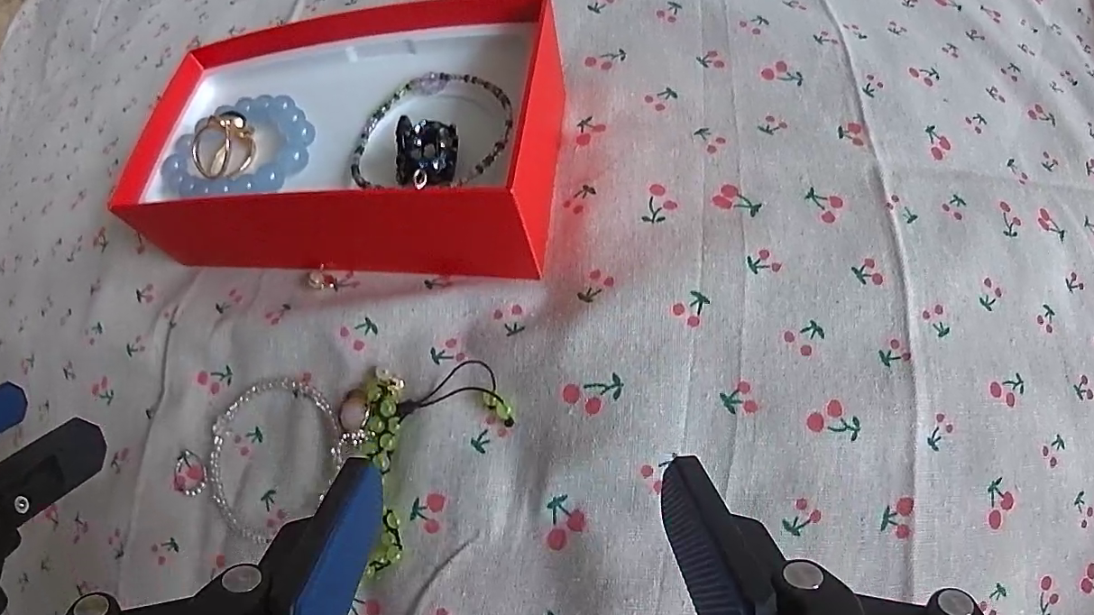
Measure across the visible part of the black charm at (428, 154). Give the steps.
Actual size: about 2.0 cm
Edge pixels: (395, 151), (457, 157)
Size in pixels = sqrt((457 - 395)^2 + (157 - 151)^2) = 62 px
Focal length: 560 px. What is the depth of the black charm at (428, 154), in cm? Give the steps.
Distance = focal length * actual size / size in pixels = 560 * 2.0 / 62 = 18.1 cm
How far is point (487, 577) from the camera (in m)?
0.160
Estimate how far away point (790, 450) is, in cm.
15.7
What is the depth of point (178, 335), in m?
0.216
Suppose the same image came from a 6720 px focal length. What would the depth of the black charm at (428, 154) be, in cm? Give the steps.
Distance = focal length * actual size / size in pixels = 6720 * 2.0 / 62 = 216.8 cm
